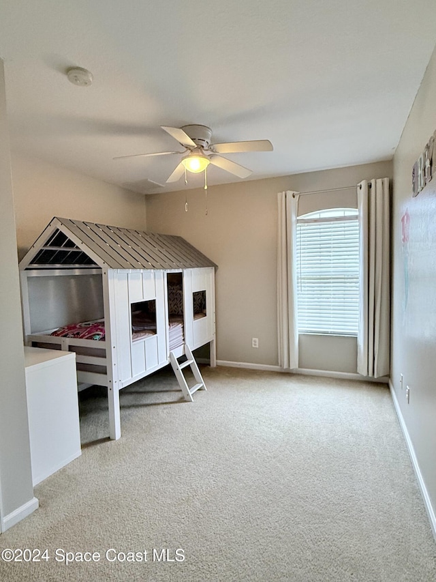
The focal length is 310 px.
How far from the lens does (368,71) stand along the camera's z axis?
1866 mm

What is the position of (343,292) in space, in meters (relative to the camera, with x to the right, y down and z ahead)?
(1.54, 0.02, 3.86)

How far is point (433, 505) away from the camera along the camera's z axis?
1675 millimetres

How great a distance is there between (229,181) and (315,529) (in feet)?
12.3

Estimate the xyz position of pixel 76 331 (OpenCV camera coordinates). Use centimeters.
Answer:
(-130, 38, 290)

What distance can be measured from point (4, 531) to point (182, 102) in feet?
9.23

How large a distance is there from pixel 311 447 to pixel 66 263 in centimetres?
293

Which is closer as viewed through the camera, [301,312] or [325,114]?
[325,114]

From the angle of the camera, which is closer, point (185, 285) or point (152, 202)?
point (185, 285)

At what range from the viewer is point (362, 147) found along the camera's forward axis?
3107mm

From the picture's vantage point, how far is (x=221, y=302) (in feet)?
14.9

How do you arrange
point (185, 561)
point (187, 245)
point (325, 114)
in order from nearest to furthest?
1. point (185, 561)
2. point (325, 114)
3. point (187, 245)

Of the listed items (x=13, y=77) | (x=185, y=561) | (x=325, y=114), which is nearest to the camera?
(x=185, y=561)

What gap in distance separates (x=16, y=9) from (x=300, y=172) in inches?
127

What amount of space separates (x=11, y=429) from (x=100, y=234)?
69.6 inches

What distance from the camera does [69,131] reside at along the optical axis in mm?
2533

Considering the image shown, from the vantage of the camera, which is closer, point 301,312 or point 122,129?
point 122,129

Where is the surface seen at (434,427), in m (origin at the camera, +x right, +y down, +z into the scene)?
(1.17, 0.74, 1.70)

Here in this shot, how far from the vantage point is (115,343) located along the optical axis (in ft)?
8.63

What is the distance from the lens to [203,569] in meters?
1.48

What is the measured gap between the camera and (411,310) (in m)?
2.32

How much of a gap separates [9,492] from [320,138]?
11.4ft

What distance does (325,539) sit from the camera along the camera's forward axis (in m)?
1.63
